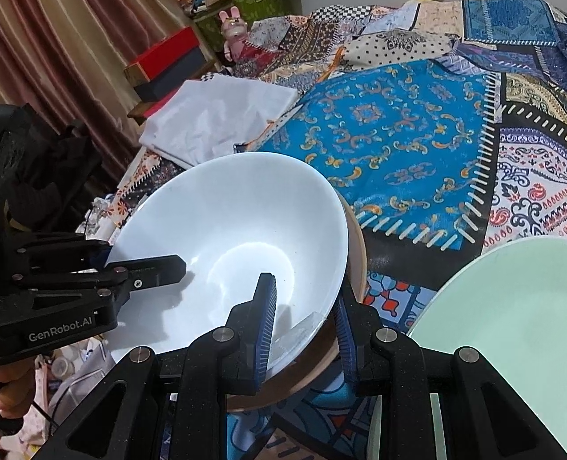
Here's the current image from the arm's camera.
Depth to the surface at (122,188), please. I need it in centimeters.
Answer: Approximately 66.9cm
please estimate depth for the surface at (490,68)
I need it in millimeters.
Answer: Approximately 236mm
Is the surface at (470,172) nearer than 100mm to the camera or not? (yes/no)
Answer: No
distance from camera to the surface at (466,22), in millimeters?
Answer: Approximately 408mm
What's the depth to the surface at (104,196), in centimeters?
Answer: Approximately 69.4cm
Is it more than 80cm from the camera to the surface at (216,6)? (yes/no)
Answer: Yes
